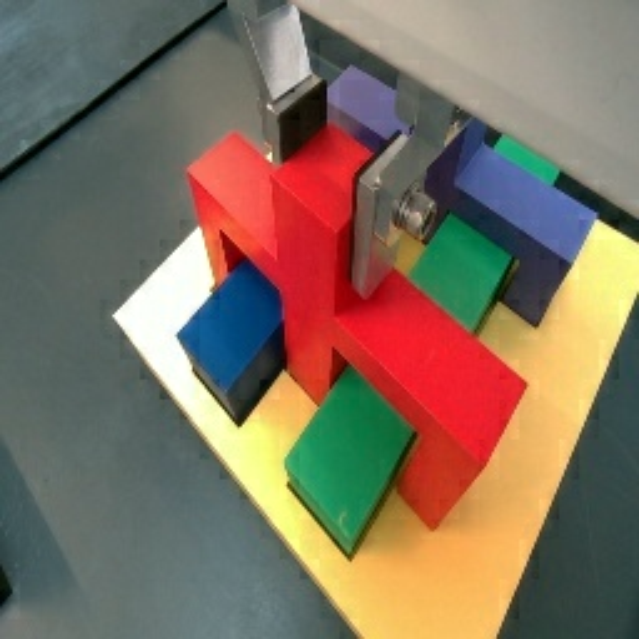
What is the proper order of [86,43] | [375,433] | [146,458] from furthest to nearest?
[86,43] > [146,458] > [375,433]

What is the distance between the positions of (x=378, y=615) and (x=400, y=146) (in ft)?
0.460

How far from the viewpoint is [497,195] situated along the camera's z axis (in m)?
0.197

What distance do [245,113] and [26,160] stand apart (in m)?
0.220

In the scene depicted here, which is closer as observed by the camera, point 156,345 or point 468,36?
point 468,36

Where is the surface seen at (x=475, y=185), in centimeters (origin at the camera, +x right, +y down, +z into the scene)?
(8.4, -5.2, 20.0)

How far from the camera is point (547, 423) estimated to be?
0.191 metres

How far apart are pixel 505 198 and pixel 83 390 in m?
0.284

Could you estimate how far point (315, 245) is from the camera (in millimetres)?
141

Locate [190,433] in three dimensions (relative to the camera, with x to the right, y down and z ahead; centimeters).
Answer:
(-8.0, 5.6, 25.7)

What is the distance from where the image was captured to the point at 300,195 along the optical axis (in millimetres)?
135

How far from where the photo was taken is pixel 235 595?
218 millimetres

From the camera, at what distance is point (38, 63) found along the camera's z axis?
37.7 centimetres

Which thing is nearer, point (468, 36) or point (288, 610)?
point (468, 36)

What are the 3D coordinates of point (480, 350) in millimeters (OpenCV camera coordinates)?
(64, 9, 148)

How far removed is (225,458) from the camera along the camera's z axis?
0.633 feet

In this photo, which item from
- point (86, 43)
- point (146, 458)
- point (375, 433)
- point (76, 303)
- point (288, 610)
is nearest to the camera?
point (375, 433)

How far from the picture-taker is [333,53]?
41.3 centimetres

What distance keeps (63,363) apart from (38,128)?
0.679 feet

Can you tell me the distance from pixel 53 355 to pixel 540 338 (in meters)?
0.325

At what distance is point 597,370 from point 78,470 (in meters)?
0.309

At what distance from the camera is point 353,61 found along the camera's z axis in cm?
40.3

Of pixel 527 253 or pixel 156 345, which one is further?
pixel 156 345
